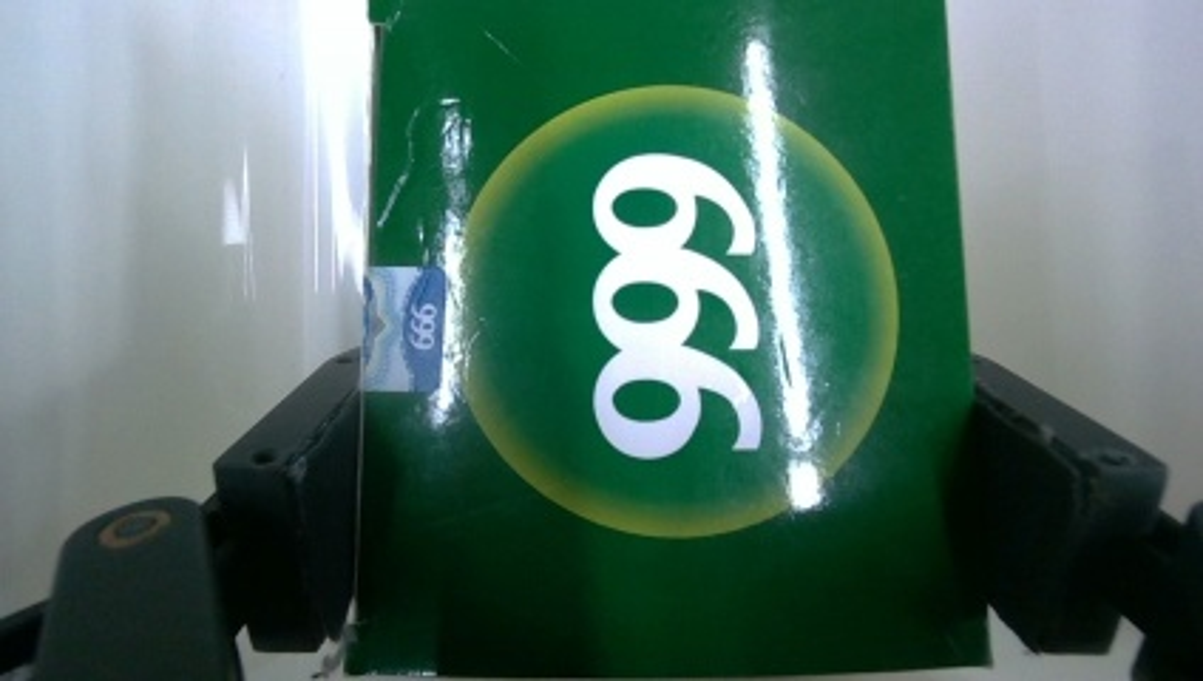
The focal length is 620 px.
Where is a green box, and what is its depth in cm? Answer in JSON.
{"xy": [671, 390], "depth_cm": 7.7}
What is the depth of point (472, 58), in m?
0.079
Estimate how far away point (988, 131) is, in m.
0.227
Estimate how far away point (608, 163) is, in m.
0.079
